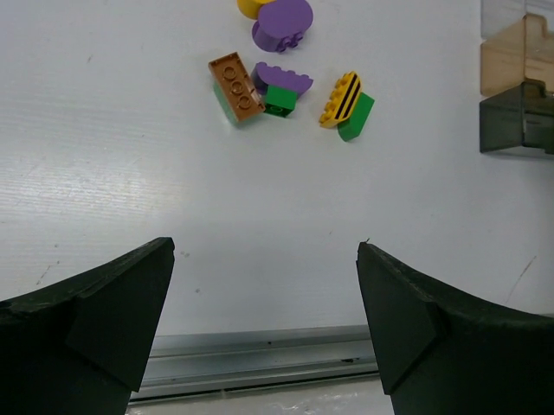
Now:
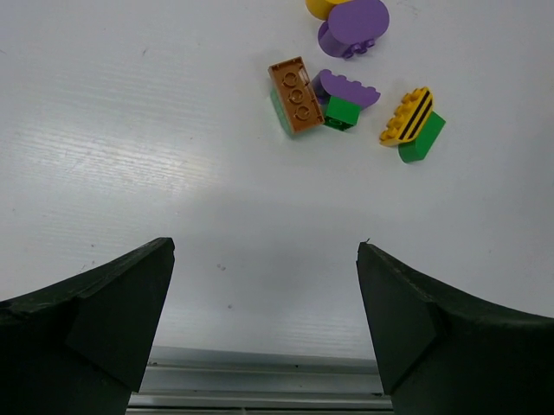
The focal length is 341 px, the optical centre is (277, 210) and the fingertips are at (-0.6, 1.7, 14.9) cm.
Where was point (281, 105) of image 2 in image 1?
[224, 97]
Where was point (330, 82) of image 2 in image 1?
[266, 73]
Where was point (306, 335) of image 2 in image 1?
[276, 311]
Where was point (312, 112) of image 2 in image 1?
[252, 101]
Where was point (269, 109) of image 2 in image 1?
[213, 102]
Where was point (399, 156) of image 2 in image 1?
[339, 135]
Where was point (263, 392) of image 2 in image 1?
[240, 372]
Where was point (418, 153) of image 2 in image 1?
[354, 131]
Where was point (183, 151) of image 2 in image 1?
[137, 149]
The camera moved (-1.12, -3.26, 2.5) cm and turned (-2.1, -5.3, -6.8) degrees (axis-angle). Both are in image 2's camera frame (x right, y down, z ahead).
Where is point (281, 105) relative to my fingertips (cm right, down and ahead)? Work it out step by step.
Match in image 1: (224, 97)
Lens distortion: small
With the camera's turn undone = (224, 97) rotated by (2.1, 5.3, 6.8) degrees = (270, 80)
Parallax in y = 80 - 105 = -25 px
Pixels from centre = 80 - 210 = -130 px
Depth = (focal length · move down - pixels from centre · move ahead) / parallax = (341 · (-3.26) - (-130) · 2.5) / (-25) = (-1111.66 - (-325)) / (-25) = -786.66 / (-25) = 31.5 cm
Right of the camera = (x - centre x) · depth / focal length = (281 - 277) · 31.5 / 341 = 0.4 cm
Down from the camera = (y - centre y) · depth / focal length = (105 - 210) · 31.5 / 341 = -9.7 cm
From the fingertips = (right, down, depth) - fingertips = (0.4, -9.7, 31.5) - (-0.6, 1.7, 14.9) = (1.0, -11.4, 16.6) cm
Between the fingers? no
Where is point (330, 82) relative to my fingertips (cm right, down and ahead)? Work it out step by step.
Match in image 1: (266, 73)
Lens distortion: small
With the camera's turn undone = (266, 73) rotated by (2.1, 5.3, 6.8) degrees = (315, 59)
Parallax in y = 59 - 82 = -23 px
Pixels from centre = 59 - 210 = -151 px
Depth = (focal length · move down - pixels from centre · move ahead) / parallax = (341 · (-3.26) - (-151) · 2.5) / (-23) = (-1111.66 - (-377.5)) / (-23) = -734.16 / (-23) = 31.9 cm
Right of the camera = (x - centre x) · depth / focal length = (330 - 277) · 31.9 / 341 = 5.0 cm
Down from the camera = (y - centre y) · depth / focal length = (82 - 210) · 31.9 / 341 = -12.0 cm
From the fingertips = (right, down, depth) - fingertips = (5.0, -12.0, 31.9) - (-0.6, 1.7, 14.9) = (5.6, -13.7, 17.0) cm
Between the fingers? no
